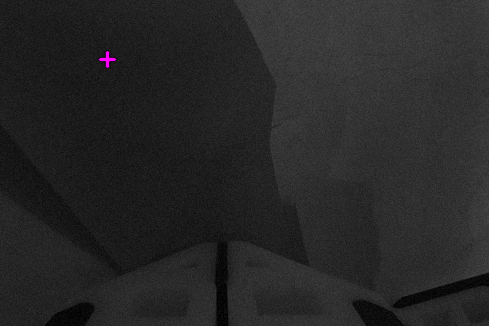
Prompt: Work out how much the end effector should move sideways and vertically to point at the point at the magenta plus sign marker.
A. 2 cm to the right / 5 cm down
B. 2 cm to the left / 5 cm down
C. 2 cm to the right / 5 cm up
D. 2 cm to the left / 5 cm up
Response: D.

